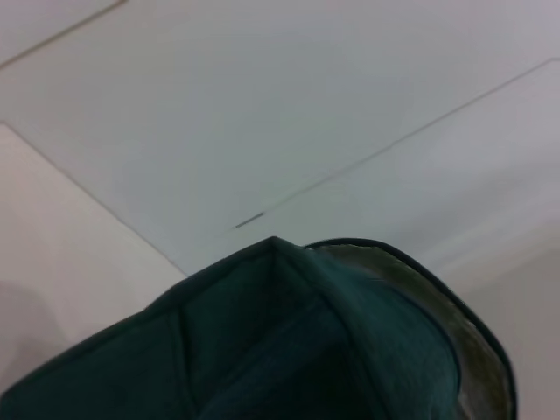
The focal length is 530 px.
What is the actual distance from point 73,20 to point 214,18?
0.107 meters

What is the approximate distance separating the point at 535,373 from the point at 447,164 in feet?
3.350

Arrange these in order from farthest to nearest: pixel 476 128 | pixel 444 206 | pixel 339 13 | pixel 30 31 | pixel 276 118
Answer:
pixel 444 206
pixel 476 128
pixel 276 118
pixel 339 13
pixel 30 31

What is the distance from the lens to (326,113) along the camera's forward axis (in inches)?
23.33

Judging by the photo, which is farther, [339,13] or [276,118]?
[276,118]

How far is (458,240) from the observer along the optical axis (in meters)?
1.162

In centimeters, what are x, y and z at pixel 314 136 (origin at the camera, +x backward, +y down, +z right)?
(-62.1, -8.9, 4.7)

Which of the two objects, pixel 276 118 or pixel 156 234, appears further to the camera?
pixel 156 234

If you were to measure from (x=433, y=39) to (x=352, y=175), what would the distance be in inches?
8.94

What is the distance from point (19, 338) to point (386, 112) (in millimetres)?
470

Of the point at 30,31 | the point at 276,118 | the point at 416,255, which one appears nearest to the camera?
the point at 30,31

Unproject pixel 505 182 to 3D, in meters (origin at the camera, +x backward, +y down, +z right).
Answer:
(-0.979, -0.055, 0.420)

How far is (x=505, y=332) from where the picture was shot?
61.83 inches

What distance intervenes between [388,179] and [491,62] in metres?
0.220

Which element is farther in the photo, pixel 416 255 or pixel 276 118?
pixel 416 255

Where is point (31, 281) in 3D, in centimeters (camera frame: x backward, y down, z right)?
(-36.1, 4.6, -16.2)

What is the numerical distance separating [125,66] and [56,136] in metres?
0.092

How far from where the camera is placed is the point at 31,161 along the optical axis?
45.7 cm

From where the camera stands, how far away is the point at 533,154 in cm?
91.4

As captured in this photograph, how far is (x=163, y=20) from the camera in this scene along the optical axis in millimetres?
412

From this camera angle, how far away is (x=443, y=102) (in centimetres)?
67.0

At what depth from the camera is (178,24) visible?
42.2 cm

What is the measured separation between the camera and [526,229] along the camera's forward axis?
50.78 inches
